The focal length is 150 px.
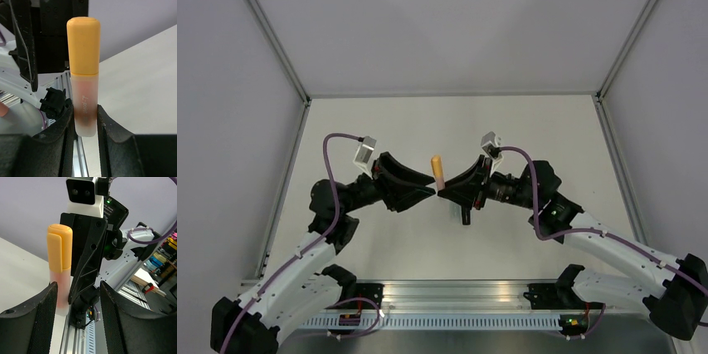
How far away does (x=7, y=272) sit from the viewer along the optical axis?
56.6 centimetres

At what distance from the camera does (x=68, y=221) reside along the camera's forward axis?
0.208 meters

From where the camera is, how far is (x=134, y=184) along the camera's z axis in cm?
68.3

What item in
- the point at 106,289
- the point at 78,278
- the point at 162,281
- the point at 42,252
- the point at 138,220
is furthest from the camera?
the point at 162,281

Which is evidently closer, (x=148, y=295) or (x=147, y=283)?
(x=147, y=283)

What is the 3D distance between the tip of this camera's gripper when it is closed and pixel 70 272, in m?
0.014

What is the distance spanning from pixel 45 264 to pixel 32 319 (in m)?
0.728

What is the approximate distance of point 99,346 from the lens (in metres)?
0.539

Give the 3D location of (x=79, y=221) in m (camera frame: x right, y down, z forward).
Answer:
(-0.013, -0.066, 0.217)

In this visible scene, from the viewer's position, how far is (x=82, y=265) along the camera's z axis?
189 mm

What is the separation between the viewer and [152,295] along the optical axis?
369.3cm

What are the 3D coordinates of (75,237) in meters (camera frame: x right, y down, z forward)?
(-0.021, -0.044, 0.224)

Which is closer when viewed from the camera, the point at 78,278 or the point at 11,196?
the point at 78,278

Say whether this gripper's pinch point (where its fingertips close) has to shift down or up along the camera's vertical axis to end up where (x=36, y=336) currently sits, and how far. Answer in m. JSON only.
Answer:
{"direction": "down", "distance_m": 0.019}

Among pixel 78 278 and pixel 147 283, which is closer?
pixel 78 278

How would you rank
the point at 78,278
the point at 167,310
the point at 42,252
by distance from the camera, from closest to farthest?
the point at 78,278 < the point at 42,252 < the point at 167,310

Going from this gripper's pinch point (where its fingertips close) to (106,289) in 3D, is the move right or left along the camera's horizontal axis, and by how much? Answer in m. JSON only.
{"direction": "right", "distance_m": 0.025}

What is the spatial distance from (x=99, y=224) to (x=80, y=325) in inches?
17.87

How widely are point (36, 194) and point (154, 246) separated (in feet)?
1.943

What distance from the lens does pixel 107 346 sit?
0.107 metres

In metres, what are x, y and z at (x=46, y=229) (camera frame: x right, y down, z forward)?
(-0.229, -0.199, 0.778)

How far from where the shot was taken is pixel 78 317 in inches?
22.60

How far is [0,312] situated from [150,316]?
0.489m

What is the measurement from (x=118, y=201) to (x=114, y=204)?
1.637 ft

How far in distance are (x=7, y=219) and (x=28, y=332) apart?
2.782 ft

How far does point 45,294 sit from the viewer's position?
0.103 m

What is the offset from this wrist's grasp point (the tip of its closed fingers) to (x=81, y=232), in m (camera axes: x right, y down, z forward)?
(0.000, -0.070, 0.071)
